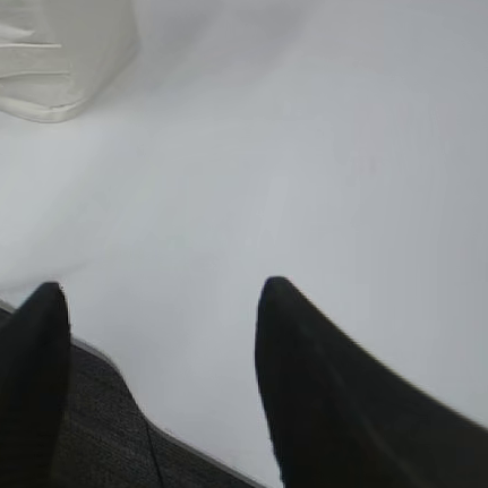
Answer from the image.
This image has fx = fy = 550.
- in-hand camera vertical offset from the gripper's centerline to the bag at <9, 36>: 2.0 centimeters up
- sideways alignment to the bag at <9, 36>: 10.4 centimeters left
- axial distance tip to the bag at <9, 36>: 31.9 centimeters
